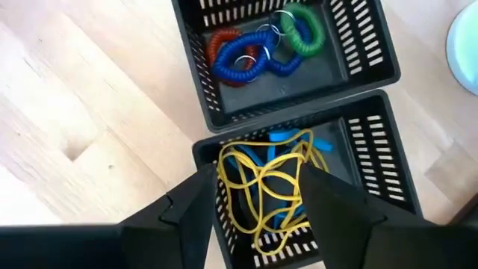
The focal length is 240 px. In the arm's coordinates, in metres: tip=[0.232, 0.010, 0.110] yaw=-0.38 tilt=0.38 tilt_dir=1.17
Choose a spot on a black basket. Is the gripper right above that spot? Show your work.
Black basket: pixel (354, 66)
Where the gripper would land: (250, 158)
Error right in the image ≈ 0.098 m
Error up in the image ≈ 0.082 m
Image right, in the arm's axes = (cos(yaw), sin(yaw)) = (cos(-0.38), sin(-0.38)) = (0.929, -0.371)
Image up, in the arm's axes = (-sin(yaw), cos(yaw)) = (0.371, 0.929)
Move = error right × image right + error up × image up = 0.098 × (0.929, -0.371) + 0.082 × (0.371, 0.929) = (0.121, 0.040) m
Goal = tip + move = (0.232, 0.010) + (0.121, 0.040) = (0.353, 0.050) m
Length of the move = √(0.121² + 0.040²) = 0.127 m
Lined up (within 0.02 m)? 0.127 ≥ 0.02, so no
